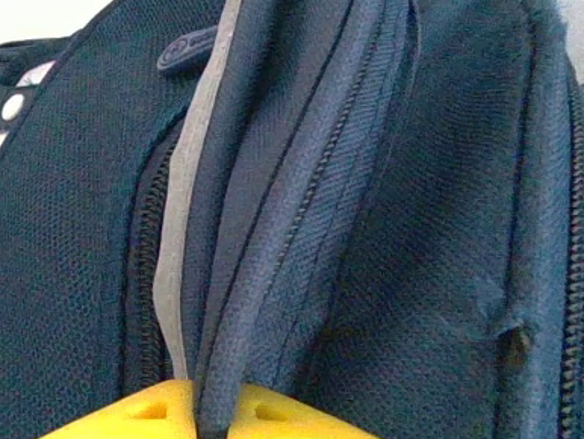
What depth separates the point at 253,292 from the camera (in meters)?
0.083

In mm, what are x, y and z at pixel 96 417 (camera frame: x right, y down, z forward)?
(-26, 26, 77)

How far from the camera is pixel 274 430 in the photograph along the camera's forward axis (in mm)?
76

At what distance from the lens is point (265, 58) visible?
115 millimetres

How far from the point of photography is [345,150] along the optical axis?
97 mm

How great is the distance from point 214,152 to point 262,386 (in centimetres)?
4.1

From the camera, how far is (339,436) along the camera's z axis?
0.075 metres

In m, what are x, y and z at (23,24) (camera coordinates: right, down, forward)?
(-0.219, -0.159, 0.455)

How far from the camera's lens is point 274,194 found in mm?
89

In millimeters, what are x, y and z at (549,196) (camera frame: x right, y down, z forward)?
(41, -4, 102)

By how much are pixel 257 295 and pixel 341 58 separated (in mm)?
40

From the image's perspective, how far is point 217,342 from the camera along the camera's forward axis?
0.081 metres

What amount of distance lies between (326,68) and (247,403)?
5.3 cm

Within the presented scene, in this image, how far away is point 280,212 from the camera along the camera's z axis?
3.46 inches

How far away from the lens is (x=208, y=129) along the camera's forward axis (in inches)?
4.24
